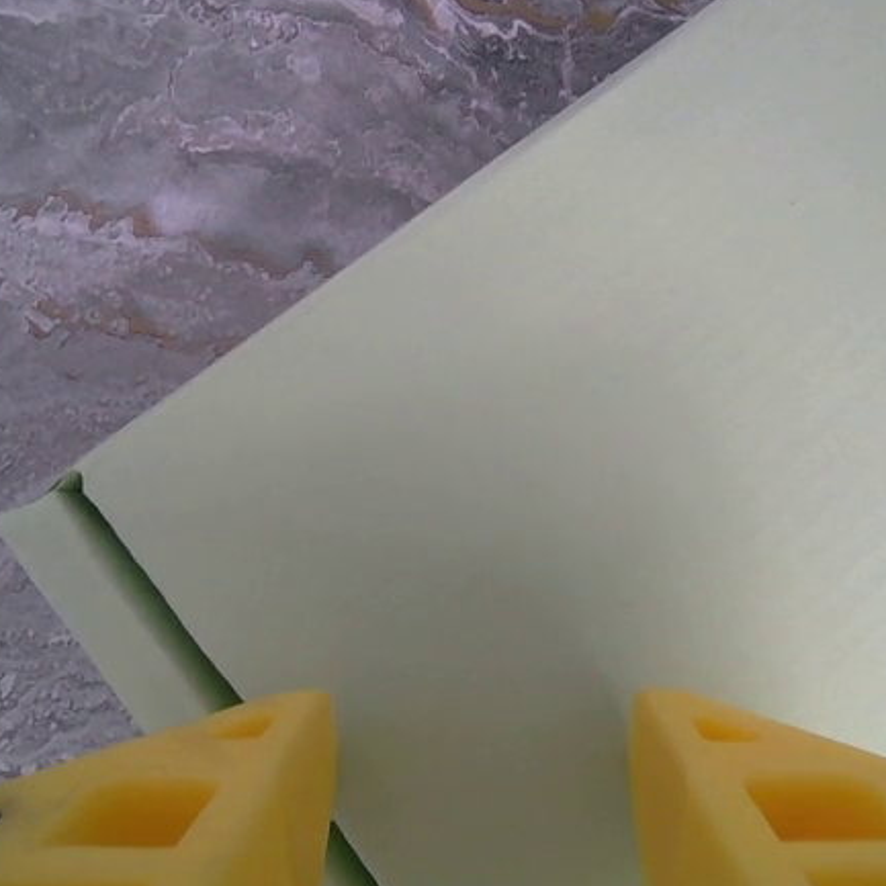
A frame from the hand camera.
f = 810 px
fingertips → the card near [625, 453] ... 0.039 m
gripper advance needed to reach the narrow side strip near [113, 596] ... 0.011 m
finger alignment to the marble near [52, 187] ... left: 0.079 m, up: 0.049 m
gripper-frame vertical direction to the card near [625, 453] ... up
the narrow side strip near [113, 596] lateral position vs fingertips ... left: 0.046 m
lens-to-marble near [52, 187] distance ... 0.146 m
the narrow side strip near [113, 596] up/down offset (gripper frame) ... up: 0.011 m
